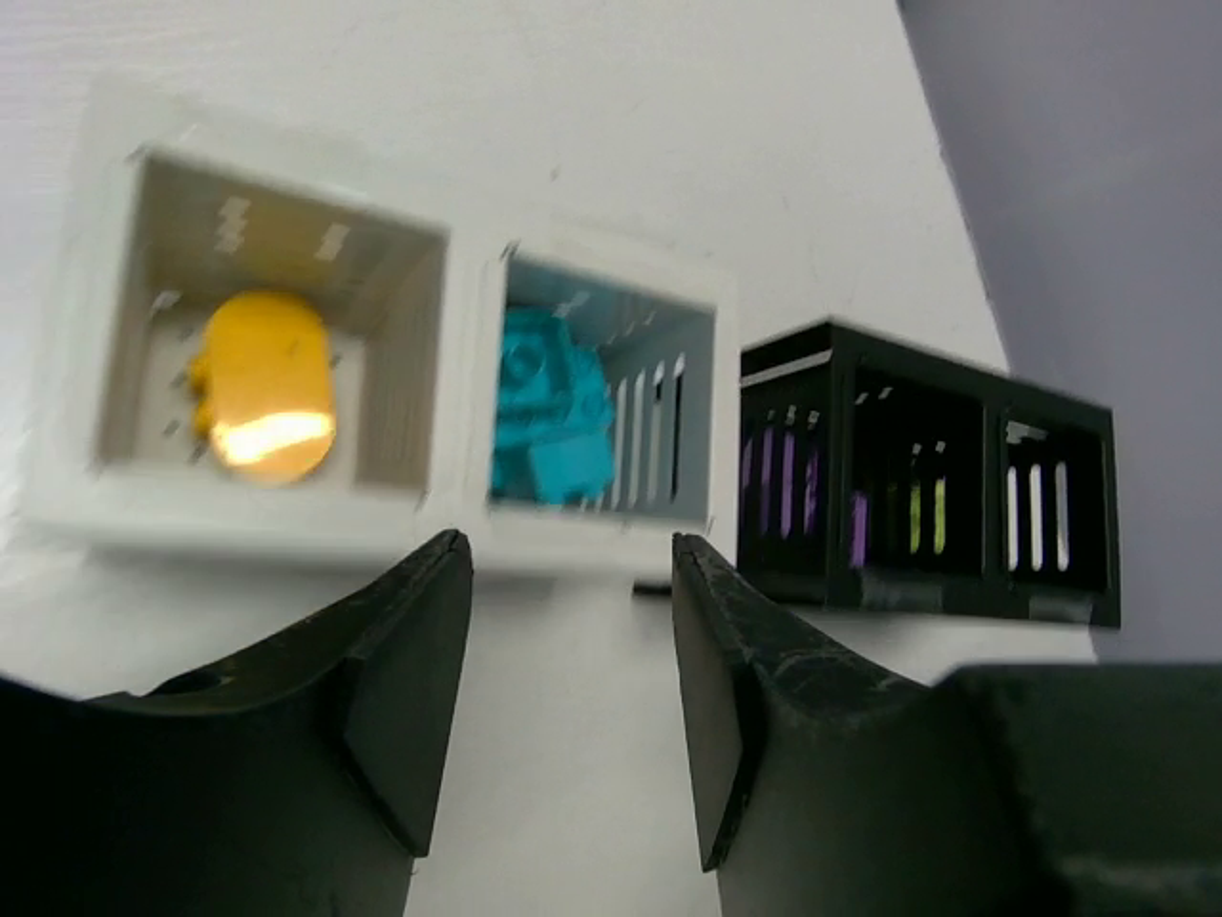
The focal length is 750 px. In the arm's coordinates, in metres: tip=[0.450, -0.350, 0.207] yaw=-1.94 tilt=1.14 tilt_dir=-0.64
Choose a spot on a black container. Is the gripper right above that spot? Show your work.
Black container: pixel (913, 478)
Going straight down, the gripper lands at: (360, 577)
Offset right in the picture: about 0.221 m
Offset up in the picture: about 0.046 m
Picture right, in the arm's axes = (cos(yaw), sin(yaw)) = (cos(-1.94), sin(-1.94)) = (-0.361, -0.933)
Picture up, in the arm's axes = (-sin(yaw), cos(yaw)) = (0.933, -0.361)
Move = offset right * picture right + offset up * picture up = 0.221 * (-0.361, -0.933) + 0.046 * (0.933, -0.361) = (-0.037, -0.223) m
Goal = tip + move = (0.450, -0.350) + (-0.037, -0.223) = (0.413, -0.573) m
Length of the move = sqrt((-0.037)^2 + (-0.223)^2) = 0.226 m
Lined up (within 0.02 m)? 0.226 >= 0.02, so no
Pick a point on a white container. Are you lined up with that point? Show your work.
White container: pixel (201, 205)
Going straight down, the gripper lands at: (360, 577)
Offset right in the picture: about -0.072 m
Offset up in the picture: about 0.093 m
Picture right, in the arm's axes = (cos(yaw), sin(yaw)) = (cos(-1.94), sin(-1.94)) = (-0.361, -0.933)
Picture up, in the arm's axes = (-sin(yaw), cos(yaw)) = (0.933, -0.361)
Move = offset right * picture right + offset up * picture up = -0.072 * (-0.361, -0.933) + 0.093 * (0.933, -0.361) = (0.113, 0.034) m
Goal = tip + move = (0.450, -0.350) + (0.113, 0.034) = (0.563, -0.316) m
Length of the move = sqrt(0.113^2 + 0.034^2) = 0.118 m
Lined up (within 0.02 m)? 0.118 >= 0.02, so no
